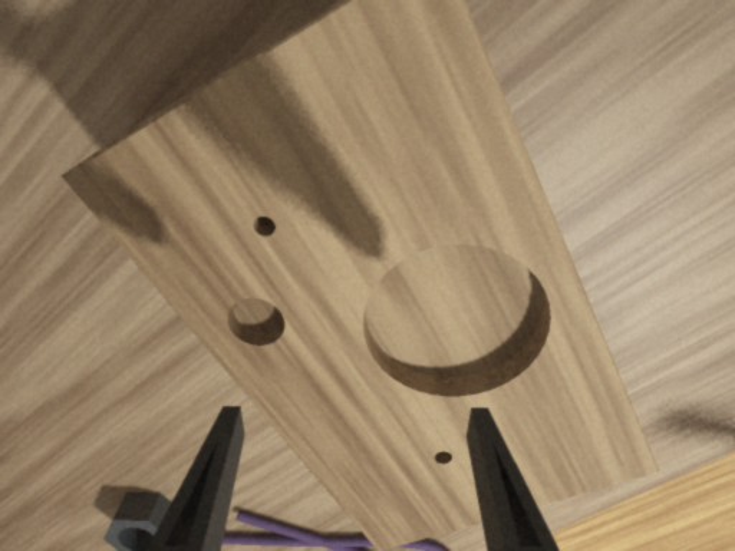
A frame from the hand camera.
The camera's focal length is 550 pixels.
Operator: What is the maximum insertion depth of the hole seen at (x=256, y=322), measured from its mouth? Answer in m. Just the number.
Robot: 0.006
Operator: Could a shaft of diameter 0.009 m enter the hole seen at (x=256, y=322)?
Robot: yes
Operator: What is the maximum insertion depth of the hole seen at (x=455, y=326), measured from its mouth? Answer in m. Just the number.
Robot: 0.008
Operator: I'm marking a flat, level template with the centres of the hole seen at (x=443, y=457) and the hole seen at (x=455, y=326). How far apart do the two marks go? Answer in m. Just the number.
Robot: 0.046
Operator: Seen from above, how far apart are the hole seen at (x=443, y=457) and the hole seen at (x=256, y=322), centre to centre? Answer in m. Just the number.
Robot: 0.067
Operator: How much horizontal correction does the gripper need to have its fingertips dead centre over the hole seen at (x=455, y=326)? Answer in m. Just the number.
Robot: 0.022
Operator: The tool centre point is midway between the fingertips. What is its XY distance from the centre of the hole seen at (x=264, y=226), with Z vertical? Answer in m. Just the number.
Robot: 0.031
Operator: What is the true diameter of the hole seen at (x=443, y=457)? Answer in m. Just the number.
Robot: 0.005
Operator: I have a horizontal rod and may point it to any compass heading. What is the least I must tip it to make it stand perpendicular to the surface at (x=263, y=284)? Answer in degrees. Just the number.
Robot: 90
